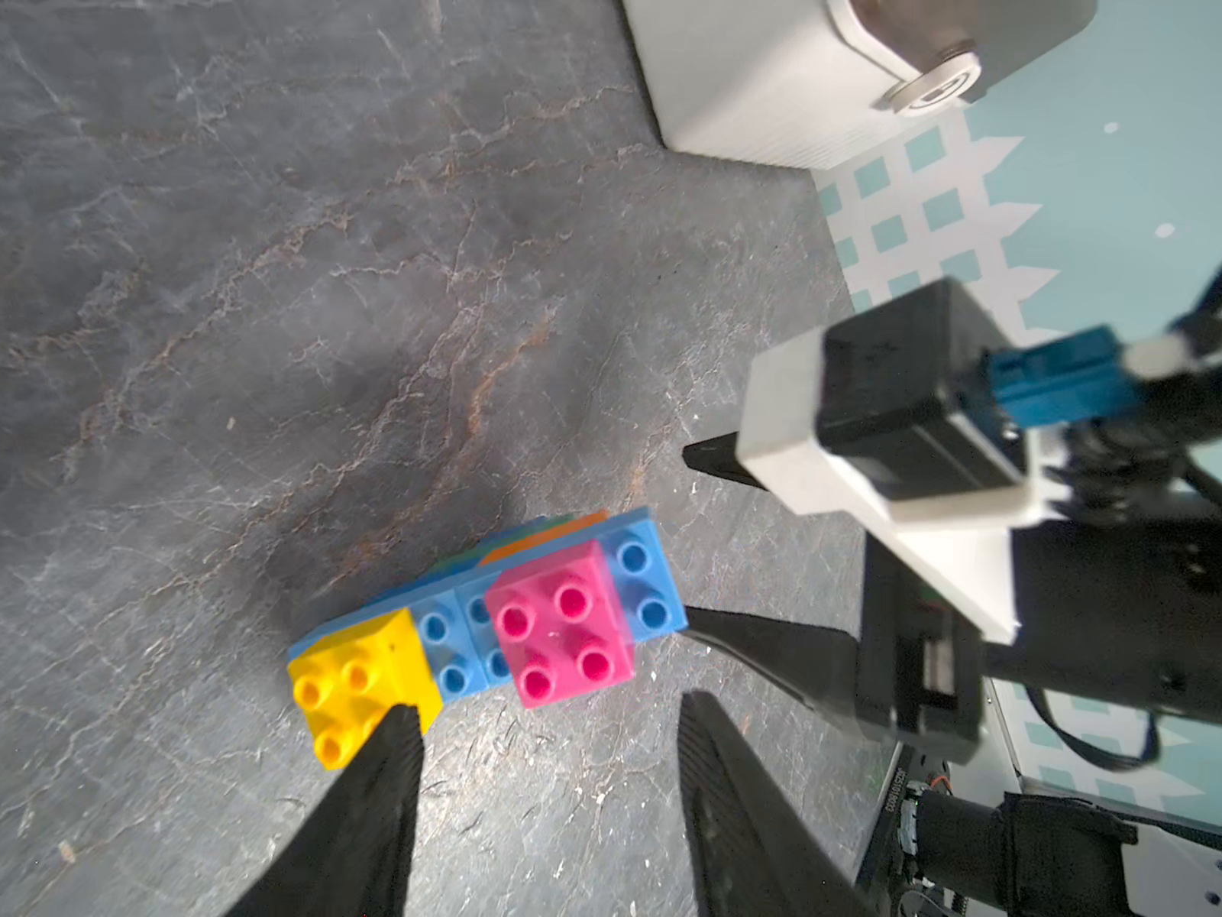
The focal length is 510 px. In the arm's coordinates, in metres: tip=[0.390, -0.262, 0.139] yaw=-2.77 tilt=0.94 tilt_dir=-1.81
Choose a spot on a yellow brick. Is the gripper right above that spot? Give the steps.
Yellow brick: at (352, 684)
Where the gripper would land: (544, 735)
Error right in the image ~ -0.012 m
Error up in the image ~ 0.002 m
Image right, in the arm's axes = (cos(yaw), sin(yaw)) = (cos(-2.77), sin(-2.77)) = (-0.932, -0.363)
Image up, in the arm's axes = (-sin(yaw), cos(yaw)) = (0.363, -0.932)
Move = error right * image right + error up * image up = -0.012 * (-0.932, -0.363) + 0.002 * (0.363, -0.932) = (0.012, 0.002) m
New position = tip + move = (0.390, -0.262) + (0.012, 0.002) = (0.402, -0.260) m
Distance to move = sqrt(0.012**2 + 0.002**2) = 0.012 m
Lined up (within 0.02 m)? 0.012 < 0.02, so yes
